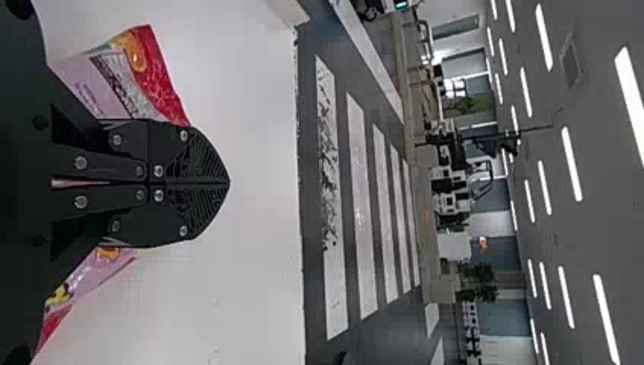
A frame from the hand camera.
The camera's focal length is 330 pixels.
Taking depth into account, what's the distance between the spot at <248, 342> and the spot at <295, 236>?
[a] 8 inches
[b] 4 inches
a

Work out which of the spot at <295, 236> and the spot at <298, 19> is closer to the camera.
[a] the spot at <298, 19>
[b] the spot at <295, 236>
b

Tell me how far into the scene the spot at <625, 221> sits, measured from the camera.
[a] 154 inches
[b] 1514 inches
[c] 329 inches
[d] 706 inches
a

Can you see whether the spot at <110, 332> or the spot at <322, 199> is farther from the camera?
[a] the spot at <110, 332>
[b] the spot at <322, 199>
b

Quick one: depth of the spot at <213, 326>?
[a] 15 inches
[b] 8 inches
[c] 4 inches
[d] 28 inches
a

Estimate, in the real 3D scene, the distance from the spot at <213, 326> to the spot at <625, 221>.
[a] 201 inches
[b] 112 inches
a

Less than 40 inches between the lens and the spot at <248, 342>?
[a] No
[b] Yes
b

